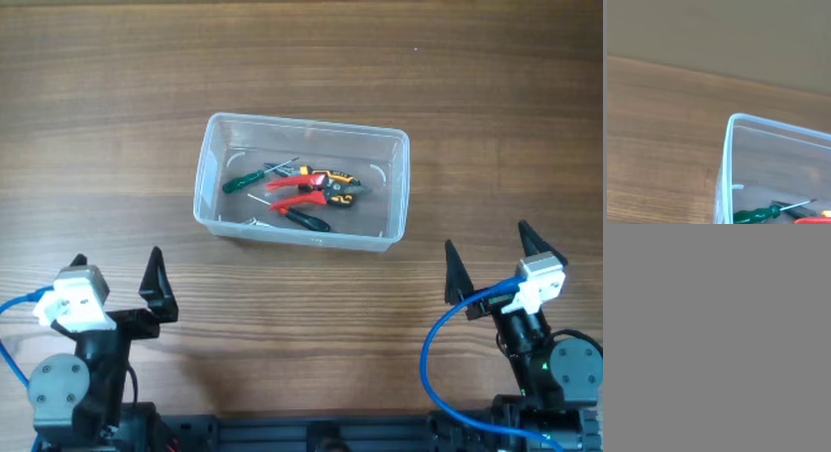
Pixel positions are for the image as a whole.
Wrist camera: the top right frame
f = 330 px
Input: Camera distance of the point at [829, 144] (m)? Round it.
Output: The point at [829, 144] sits about 0.41 m away.
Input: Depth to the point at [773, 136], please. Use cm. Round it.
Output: Depth: 40 cm.
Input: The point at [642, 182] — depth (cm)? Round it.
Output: I'd estimate 39 cm.
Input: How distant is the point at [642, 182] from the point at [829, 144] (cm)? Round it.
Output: roughly 23 cm
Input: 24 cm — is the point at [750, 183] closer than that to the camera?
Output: no
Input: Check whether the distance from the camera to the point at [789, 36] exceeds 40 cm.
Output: yes
